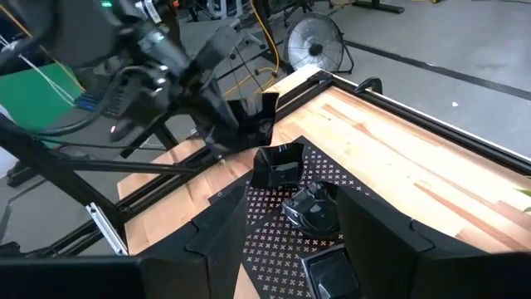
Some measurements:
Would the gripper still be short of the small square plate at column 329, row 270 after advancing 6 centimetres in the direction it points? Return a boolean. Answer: true
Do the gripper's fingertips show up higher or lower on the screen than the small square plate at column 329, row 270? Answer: higher
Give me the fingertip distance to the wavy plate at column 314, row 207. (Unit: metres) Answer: 0.279
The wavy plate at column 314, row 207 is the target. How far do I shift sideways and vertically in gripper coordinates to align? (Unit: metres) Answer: right by 0.051, then down by 0.152
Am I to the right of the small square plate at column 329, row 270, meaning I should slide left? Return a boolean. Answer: false
